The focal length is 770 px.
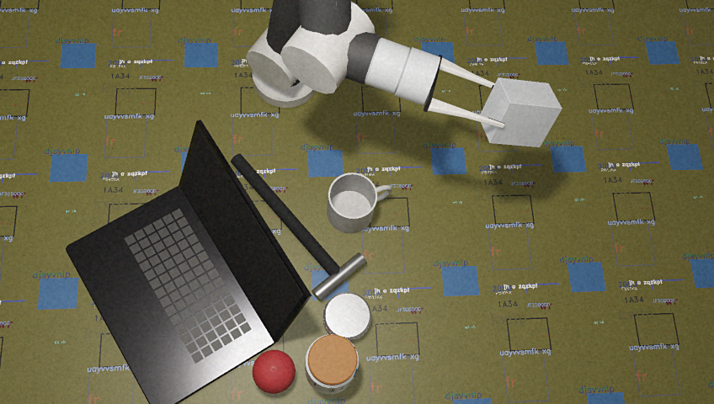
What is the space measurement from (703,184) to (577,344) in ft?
1.410

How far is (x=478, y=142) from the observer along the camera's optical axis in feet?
4.977

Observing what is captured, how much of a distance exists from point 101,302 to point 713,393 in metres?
1.098

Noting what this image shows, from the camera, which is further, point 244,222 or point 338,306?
point 338,306

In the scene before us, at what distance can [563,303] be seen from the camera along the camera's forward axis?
1.416 meters

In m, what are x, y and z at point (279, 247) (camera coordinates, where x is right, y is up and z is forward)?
(-0.121, -0.071, 1.192)

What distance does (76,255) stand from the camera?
4.489 ft

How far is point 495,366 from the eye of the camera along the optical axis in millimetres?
1367

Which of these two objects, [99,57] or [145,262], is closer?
[145,262]

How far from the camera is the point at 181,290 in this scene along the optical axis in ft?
4.460

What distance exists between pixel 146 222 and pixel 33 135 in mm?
288

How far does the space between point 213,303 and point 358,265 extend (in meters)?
0.265

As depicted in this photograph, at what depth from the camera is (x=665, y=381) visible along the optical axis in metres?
1.380

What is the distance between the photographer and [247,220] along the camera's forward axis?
1238 millimetres

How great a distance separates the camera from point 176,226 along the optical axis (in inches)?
55.08

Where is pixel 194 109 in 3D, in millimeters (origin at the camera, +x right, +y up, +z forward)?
(-315, 179, 1497)

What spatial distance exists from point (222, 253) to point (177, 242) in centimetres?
8.7

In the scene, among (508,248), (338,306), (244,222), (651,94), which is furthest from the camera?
(651,94)

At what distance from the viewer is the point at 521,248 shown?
4.748 ft

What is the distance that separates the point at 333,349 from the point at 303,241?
0.238 m

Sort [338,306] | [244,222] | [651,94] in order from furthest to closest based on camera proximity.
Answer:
[651,94] → [338,306] → [244,222]

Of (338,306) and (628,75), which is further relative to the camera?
(628,75)

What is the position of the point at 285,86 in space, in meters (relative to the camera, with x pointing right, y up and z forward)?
(-0.132, 0.215, 1.426)
